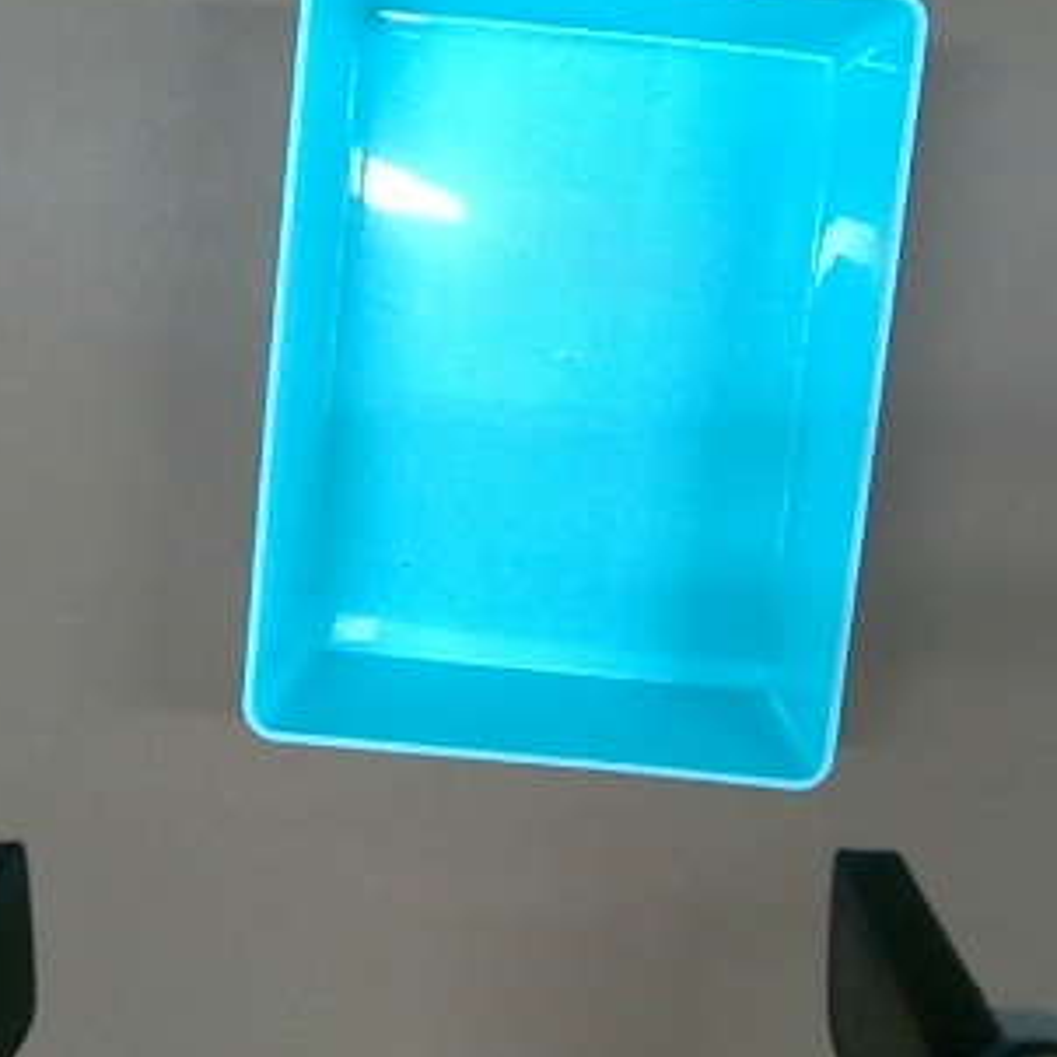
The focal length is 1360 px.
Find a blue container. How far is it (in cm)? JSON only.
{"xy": [600, 190], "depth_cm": 62.8}
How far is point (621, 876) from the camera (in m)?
0.662
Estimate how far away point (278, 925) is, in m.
0.663
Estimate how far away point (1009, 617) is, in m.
0.650
